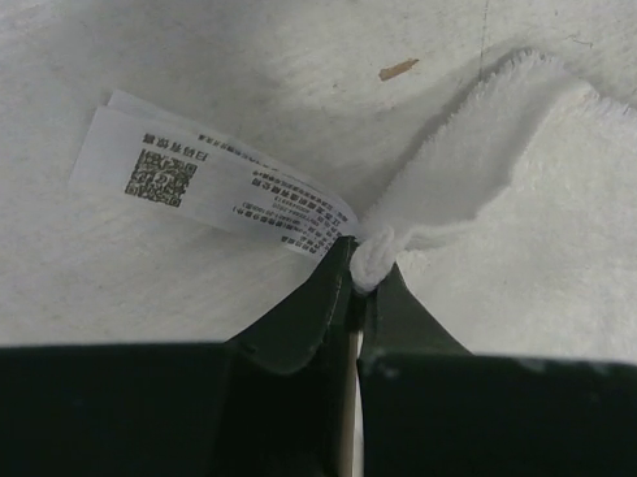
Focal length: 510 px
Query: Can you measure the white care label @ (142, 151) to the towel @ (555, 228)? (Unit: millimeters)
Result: 140 millimeters
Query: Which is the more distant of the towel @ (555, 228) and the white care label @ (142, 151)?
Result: the towel
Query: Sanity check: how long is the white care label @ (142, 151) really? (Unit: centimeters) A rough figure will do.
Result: 8 centimeters
